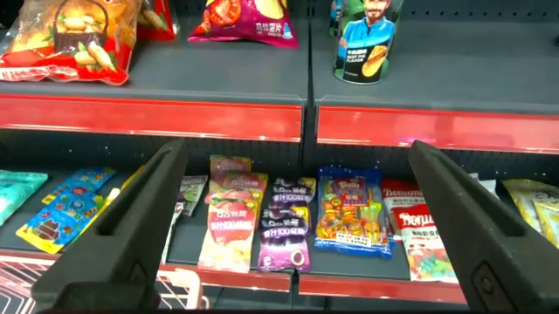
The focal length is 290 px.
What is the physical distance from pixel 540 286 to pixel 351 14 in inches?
11.48

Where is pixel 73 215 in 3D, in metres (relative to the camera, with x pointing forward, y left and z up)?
(0.687, 0.512, -0.133)

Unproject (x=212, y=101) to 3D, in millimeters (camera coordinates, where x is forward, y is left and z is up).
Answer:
(308, 75, 65)

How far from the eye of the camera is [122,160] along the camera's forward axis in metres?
0.805

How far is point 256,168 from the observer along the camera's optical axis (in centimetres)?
77.4

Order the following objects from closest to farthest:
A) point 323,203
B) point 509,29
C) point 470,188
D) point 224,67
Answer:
point 470,188 < point 224,67 < point 509,29 < point 323,203

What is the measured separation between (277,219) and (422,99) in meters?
0.444

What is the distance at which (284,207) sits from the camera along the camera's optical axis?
26.87 inches

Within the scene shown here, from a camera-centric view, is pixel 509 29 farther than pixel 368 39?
Yes

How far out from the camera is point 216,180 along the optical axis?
73.5 cm

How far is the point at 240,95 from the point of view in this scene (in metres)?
0.310

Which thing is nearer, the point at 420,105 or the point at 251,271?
the point at 420,105

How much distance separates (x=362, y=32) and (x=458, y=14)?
1.064 feet

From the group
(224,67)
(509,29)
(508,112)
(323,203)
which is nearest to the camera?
(508,112)

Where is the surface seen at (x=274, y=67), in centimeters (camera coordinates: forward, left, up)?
(36.6, 0.9, 12.2)

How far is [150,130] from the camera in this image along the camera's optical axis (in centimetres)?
32.2

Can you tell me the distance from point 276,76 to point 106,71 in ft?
0.655

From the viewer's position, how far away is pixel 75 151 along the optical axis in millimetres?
800

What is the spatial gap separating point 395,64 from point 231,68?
213 millimetres

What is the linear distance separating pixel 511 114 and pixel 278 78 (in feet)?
0.815

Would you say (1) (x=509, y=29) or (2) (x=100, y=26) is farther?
(1) (x=509, y=29)

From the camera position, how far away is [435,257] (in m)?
0.591

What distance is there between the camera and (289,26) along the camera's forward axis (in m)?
0.412
